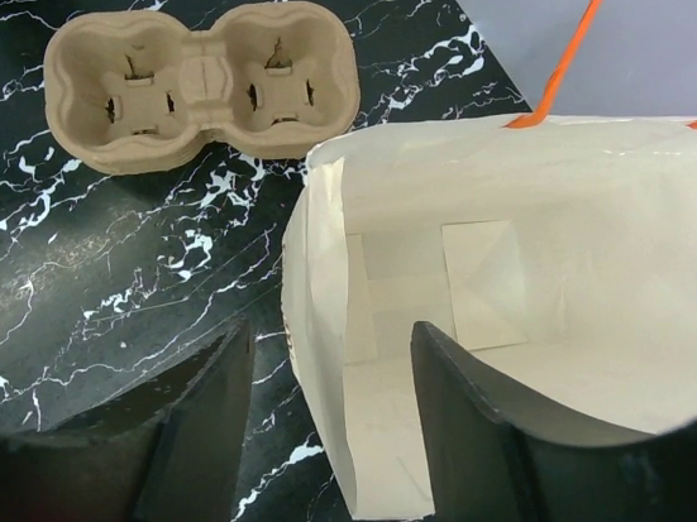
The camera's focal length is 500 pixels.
Input: What's the z-distance of point (347,138) from the camera? Answer in metres. Leave out the unit.
Output: 0.154
Input: What depth does the camera see point (562,422) at? Answer in metres. Leave out the unit.
Output: 0.074
Input: Which is closer to the camera if you compare point (507,406) and point (540,137)?
Output: point (507,406)
Input: I want to know how far point (124,104) is from the camera. Answer in metres. Leave out the unit.
Output: 0.376
